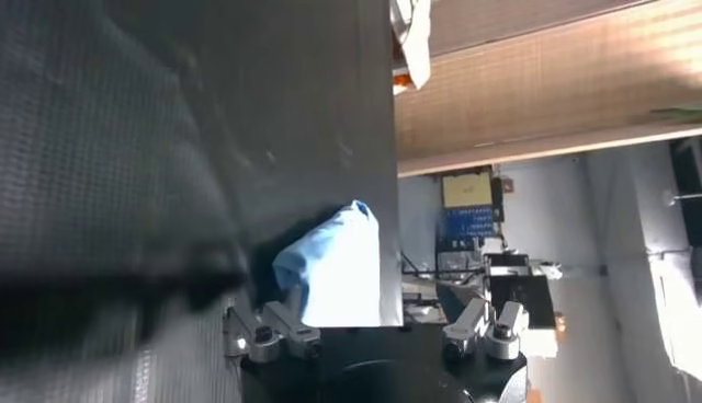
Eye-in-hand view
Ranking pixel (643, 263) and pixel (193, 322) by distance from the camera, which comes out farther?
pixel (643, 263)
Measure how far pixel (644, 56) and pixel (653, 290) are from each other.
approx. 502.8 centimeters
Report the depth value at pixel (653, 290).
approx. 512.5 centimeters
whether pixel (29, 265) is farther from the viewer than pixel (80, 70)
Write 1 for yes and 0 for no.
0
Which one is less deep in the scene, pixel (644, 56) or pixel (58, 320)?
pixel (58, 320)
How much distance lies between pixel (643, 263) and pixel (80, 70), point to point?
approx. 685.0 centimeters
Find the real distance, not the image one, between pixel (58, 320) and pixel (29, 265).
approx. 2.3 centimeters
